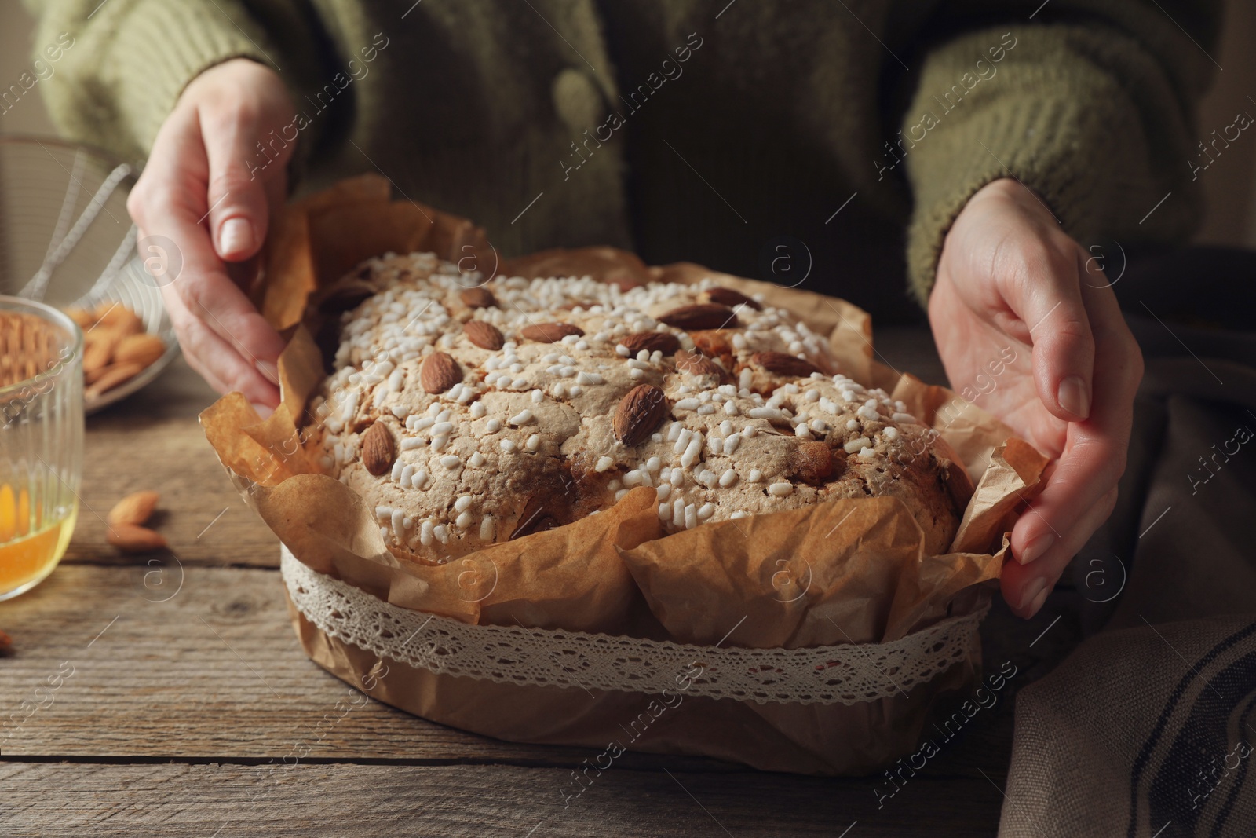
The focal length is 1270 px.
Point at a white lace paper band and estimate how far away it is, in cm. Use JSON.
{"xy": [627, 653], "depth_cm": 43.6}
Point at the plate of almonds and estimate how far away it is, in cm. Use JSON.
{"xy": [122, 339], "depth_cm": 67.2}
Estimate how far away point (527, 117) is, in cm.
70.9
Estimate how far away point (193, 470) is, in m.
0.612
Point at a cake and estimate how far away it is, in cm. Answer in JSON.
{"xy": [596, 410], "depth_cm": 46.6}
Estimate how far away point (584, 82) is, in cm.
67.6
